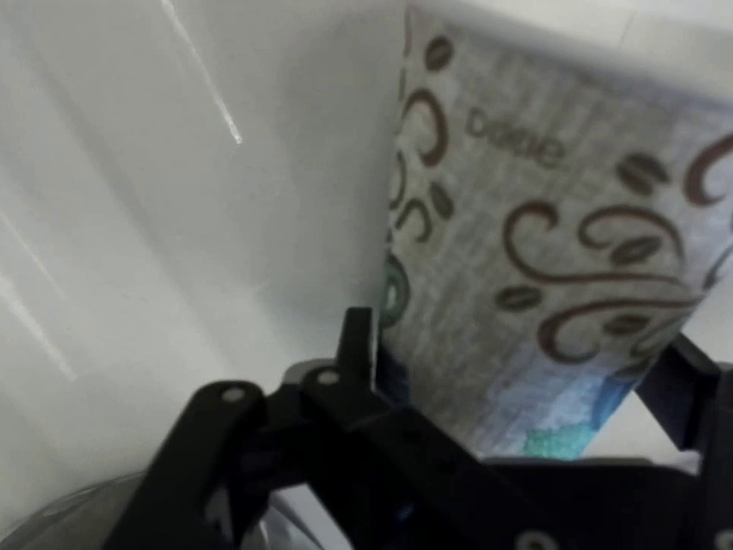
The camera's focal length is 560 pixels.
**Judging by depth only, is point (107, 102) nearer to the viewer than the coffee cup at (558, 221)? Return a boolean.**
false

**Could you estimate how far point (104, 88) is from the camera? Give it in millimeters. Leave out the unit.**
159

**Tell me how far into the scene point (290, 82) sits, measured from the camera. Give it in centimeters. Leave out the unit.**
16

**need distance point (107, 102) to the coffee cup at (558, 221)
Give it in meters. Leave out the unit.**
0.13

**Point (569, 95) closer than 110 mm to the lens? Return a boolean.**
true

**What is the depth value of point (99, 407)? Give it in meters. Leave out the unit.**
0.21

